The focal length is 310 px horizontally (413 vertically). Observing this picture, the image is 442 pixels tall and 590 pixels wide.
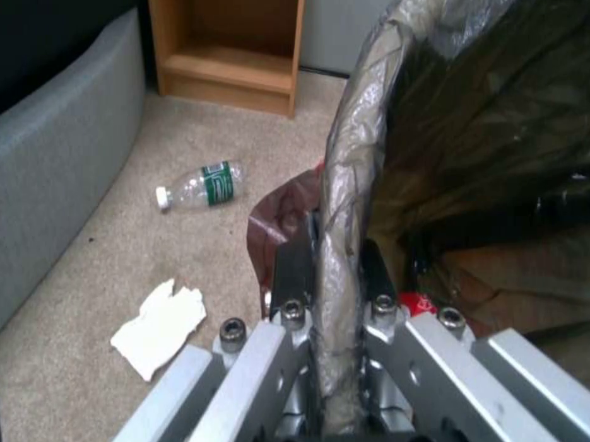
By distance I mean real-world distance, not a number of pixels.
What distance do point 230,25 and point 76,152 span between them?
0.740 meters

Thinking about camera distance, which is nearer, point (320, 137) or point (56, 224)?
point (56, 224)

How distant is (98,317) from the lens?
46.1 cm

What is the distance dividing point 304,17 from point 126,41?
2.047 ft

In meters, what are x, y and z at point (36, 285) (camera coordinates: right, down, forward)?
(-0.387, 0.072, 0.463)

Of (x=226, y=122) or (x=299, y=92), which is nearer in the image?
(x=226, y=122)

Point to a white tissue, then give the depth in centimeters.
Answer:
(159, 325), 46.0 centimeters

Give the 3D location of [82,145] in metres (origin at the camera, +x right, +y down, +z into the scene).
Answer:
(-0.353, -0.095, 0.517)

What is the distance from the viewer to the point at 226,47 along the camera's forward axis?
3.353 ft

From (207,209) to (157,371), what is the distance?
0.270m

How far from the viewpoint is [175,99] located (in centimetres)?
89.4

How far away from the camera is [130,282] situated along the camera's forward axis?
1.661ft

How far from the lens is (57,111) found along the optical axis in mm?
456

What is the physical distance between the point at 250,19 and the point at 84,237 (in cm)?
79.6

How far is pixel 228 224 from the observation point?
2.032 ft

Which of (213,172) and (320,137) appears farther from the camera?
(320,137)

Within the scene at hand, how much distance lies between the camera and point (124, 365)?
1.395ft

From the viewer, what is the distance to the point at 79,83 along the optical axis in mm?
502
